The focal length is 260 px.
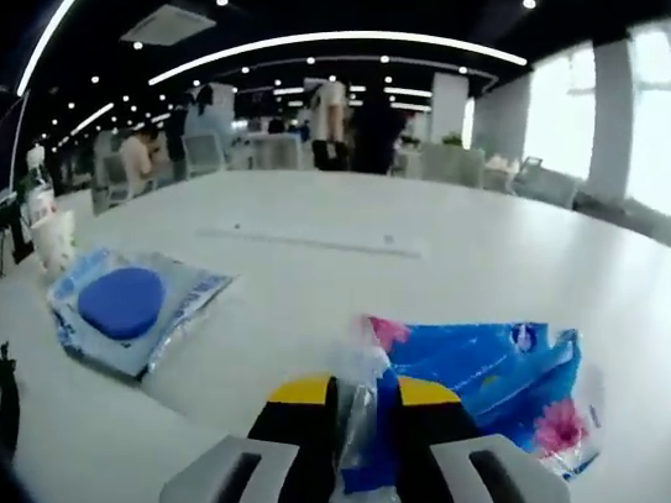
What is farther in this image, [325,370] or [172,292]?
[172,292]

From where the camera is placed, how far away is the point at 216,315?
0.167m

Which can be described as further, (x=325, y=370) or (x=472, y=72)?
(x=472, y=72)

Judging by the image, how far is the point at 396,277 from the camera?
22.0 cm

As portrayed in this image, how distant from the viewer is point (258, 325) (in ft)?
0.524

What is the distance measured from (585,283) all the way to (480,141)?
19.642ft

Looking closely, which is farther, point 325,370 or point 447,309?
point 447,309

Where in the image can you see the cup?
(51, 239)

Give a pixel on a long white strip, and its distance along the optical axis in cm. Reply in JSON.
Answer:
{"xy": [314, 239], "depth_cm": 29.4}

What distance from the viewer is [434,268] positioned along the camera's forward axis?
234mm

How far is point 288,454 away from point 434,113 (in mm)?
5677

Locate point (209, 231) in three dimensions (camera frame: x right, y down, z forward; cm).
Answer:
(-16.8, -2.8, 32.0)

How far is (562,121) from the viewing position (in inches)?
80.03

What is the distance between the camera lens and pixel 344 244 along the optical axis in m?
0.283

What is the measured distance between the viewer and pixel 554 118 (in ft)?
7.232

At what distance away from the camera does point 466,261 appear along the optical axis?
250mm

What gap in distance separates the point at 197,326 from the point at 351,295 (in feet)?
0.375

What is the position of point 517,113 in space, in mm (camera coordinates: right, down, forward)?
(2961, -2411, 3173)

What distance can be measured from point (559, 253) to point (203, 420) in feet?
1.440
